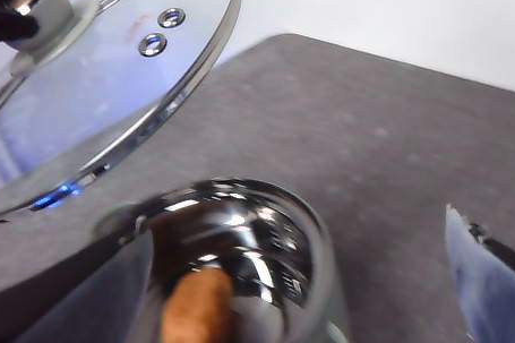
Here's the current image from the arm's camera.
- A guess about which side of the lid the orange-brown potato is on turned out correct. Which side was guessed, left or right?
1: left
2: right
- 2
- To push the lid toward the orange-brown potato, which side of the lid does my hand go on, left or right, from the camera's view?
1: right
2: left
- 2
- If the camera may only move in a straight line, which of the lid or the orange-brown potato is the shorter trip to bump?
1: the orange-brown potato
2: the lid
- 2
